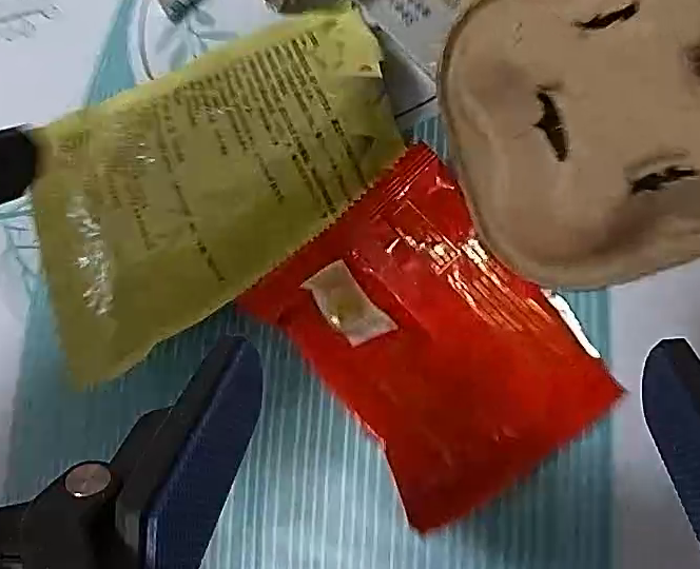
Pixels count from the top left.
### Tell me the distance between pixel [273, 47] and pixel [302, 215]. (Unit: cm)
6.4 cm

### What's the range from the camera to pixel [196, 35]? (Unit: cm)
27.2 cm

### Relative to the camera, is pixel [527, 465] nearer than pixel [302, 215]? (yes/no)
Yes

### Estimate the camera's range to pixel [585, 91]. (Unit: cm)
14.9 cm

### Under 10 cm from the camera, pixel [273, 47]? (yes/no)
No

